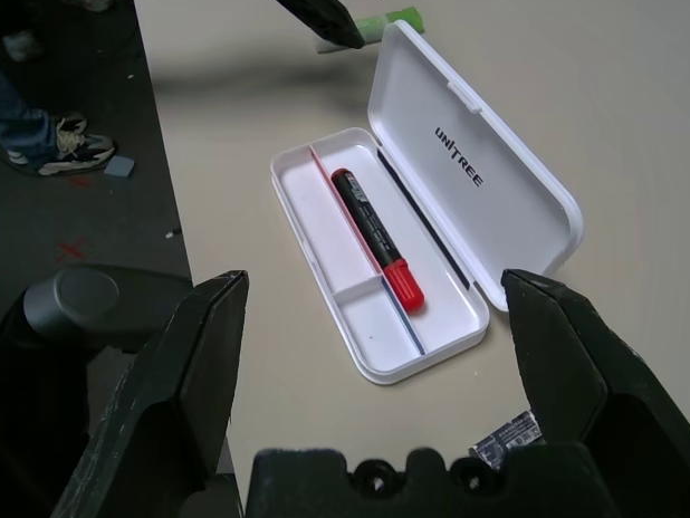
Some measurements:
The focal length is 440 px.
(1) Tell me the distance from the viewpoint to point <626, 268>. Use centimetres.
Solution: 29.2
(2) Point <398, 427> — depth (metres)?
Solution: 0.247
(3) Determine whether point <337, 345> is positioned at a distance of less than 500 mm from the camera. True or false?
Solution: True
